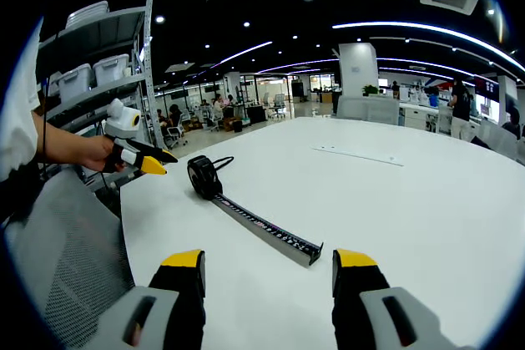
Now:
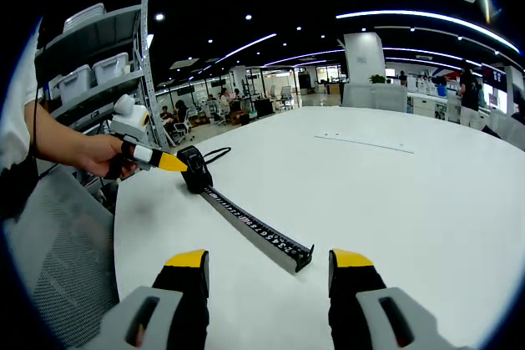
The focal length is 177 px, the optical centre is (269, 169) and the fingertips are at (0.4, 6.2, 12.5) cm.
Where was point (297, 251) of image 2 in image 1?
[309, 248]
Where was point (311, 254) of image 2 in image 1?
[321, 251]
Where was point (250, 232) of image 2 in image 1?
[266, 235]
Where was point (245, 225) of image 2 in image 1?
[261, 228]
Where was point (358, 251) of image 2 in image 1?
[360, 251]
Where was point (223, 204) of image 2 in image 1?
[236, 210]
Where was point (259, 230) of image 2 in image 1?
[274, 233]
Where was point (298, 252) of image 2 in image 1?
[310, 249]
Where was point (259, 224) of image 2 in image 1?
[274, 227]
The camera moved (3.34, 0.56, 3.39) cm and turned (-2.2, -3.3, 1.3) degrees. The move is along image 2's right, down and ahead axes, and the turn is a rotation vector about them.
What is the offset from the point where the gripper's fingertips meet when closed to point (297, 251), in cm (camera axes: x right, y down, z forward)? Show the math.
Same point in image 1: (309, 248)
Lens distortion: too large to triangulate
Depth by eye ≈ 16.0 cm
Right of the camera ≈ 2.7 cm
Down from the camera ≈ 8.1 cm
Offset = (right, down, depth) - fingertips = (2.7, 8.1, 16.0) - (0.4, 6.2, 12.5) = (2.3, 1.9, 3.5) cm
Between the fingers? no
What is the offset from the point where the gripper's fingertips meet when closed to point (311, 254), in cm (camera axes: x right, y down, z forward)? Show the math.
Same point in image 1: (321, 251)
Lens distortion: too large to triangulate
Depth by eye ≈ 15.6 cm
Right of the camera ≈ 4.1 cm
Down from the camera ≈ 8.3 cm
Offset = (right, down, depth) - fingertips = (4.1, 8.3, 15.6) - (0.4, 6.2, 12.5) = (3.7, 2.1, 3.1) cm
Between the fingers? no
